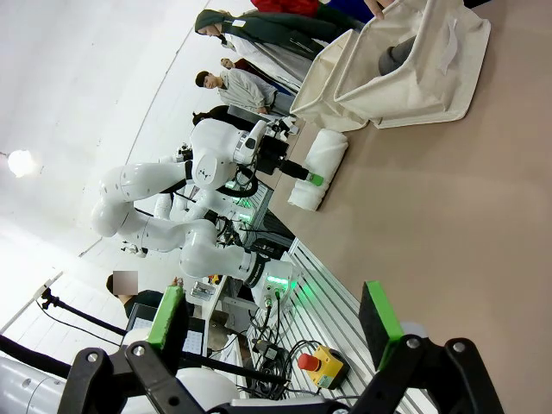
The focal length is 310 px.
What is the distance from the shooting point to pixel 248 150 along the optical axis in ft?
2.322

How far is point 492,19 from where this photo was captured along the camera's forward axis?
36.9 cm

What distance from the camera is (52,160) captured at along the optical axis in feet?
12.256

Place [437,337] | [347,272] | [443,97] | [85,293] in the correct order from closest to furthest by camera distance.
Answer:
[437,337] → [443,97] → [347,272] → [85,293]

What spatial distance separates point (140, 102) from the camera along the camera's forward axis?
398.8 cm

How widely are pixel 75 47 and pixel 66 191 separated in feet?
7.142

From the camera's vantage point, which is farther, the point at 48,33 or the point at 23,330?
the point at 48,33

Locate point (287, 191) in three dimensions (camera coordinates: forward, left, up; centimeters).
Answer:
(108.9, -3.8, 7.6)

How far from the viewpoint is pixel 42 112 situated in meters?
3.535

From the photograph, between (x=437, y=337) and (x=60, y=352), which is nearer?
(x=437, y=337)

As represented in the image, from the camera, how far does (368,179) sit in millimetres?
605

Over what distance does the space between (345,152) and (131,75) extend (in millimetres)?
4251

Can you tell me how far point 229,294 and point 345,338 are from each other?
2.033m

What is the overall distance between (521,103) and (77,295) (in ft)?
12.357

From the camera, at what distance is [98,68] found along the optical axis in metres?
3.676

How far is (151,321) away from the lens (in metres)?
1.255

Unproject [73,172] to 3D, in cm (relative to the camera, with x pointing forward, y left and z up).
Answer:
(388.2, 296.9, 59.6)

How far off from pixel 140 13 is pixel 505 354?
5149mm

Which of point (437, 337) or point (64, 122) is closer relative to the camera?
point (437, 337)

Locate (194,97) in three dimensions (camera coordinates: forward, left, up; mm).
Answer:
(4246, 1201, 1702)

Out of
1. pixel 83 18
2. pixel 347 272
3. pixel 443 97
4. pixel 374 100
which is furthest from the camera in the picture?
pixel 83 18

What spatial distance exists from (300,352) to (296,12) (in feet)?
7.434

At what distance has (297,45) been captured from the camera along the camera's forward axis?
1.804 metres
